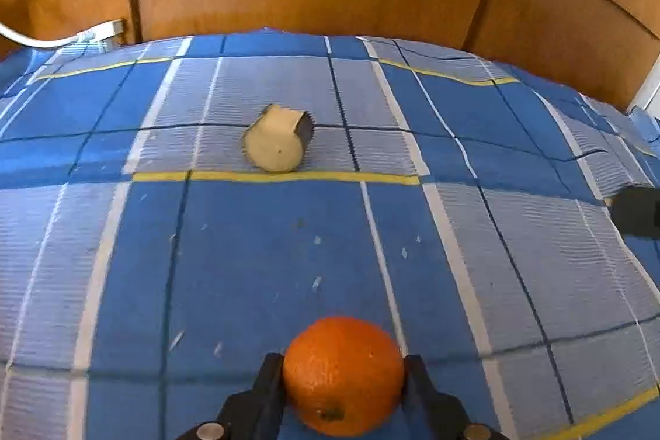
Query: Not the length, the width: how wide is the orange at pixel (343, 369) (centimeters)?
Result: around 3.6 centimeters
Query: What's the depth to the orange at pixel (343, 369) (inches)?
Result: around 3.8 inches
